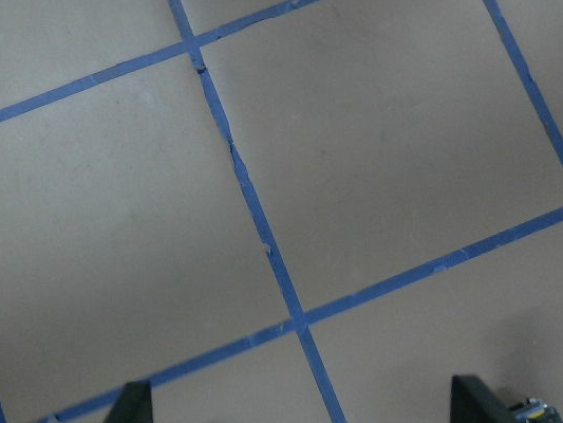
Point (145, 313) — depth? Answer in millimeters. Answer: Around 374 mm.
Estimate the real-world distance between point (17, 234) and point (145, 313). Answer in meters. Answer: Around 0.121 m.
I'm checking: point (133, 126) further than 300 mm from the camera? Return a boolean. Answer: True
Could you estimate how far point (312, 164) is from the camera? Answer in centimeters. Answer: Around 39.0 cm.
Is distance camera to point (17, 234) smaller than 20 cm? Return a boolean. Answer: False
